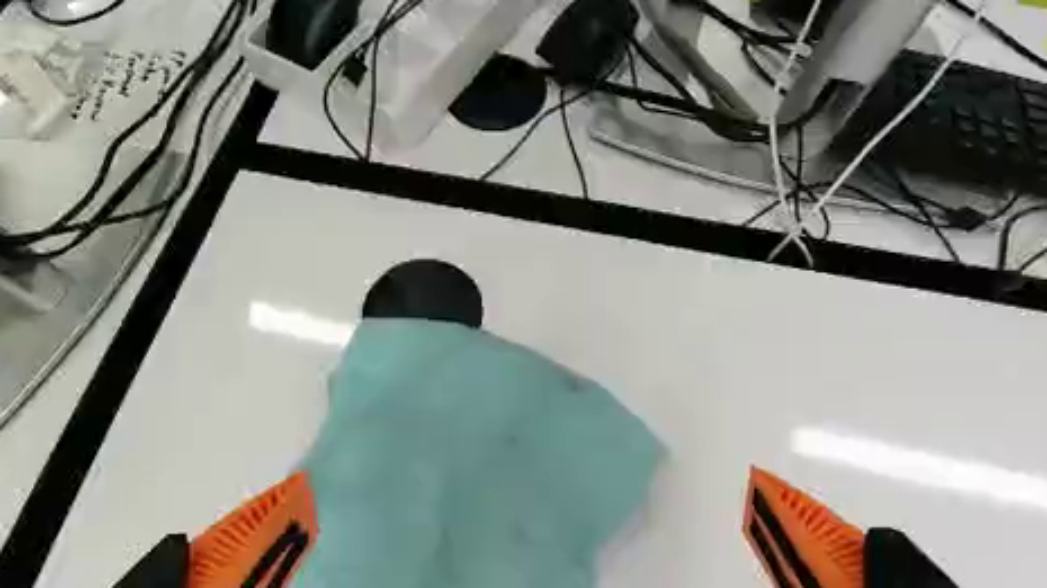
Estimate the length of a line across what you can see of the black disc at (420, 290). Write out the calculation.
Real size ≈ 8.2 cm
Edge pixels: (369, 286), (479, 296)
Size in pixels = √((479 − 369)² + (296 − 286)²) = 110 px
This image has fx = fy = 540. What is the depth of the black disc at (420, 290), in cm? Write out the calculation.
Depth = focal length × real size / size in pixels = 540 × 8.2 / 110 = 40.3 cm
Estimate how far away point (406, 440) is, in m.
0.332
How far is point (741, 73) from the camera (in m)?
0.465
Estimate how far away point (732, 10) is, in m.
0.496
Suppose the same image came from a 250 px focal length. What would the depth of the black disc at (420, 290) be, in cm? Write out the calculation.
Depth = focal length × real size / size in pixels = 250 × 8.2 / 110 = 18.6 cm
